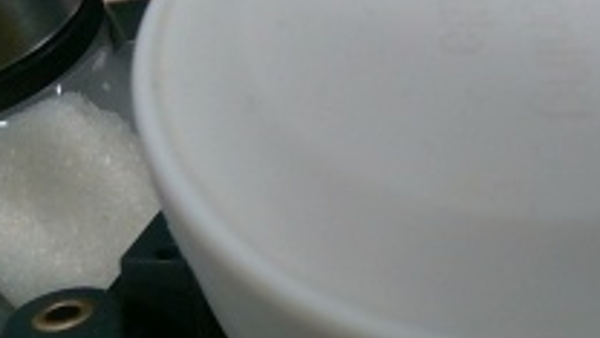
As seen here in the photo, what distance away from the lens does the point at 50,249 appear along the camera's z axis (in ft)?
0.495

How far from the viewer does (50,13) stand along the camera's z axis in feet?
0.408

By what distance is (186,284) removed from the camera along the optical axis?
8.3cm

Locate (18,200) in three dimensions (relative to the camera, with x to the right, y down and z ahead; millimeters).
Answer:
(-58, 6, 140)

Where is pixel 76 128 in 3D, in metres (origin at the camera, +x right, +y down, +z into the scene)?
(-0.046, -0.009, 0.138)

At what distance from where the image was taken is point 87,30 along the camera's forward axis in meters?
0.133

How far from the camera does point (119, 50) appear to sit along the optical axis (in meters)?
0.147

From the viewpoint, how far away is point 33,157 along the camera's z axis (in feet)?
0.443

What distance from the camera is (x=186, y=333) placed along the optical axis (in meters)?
0.083

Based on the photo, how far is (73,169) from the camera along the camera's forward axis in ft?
0.464

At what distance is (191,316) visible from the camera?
8.3 centimetres
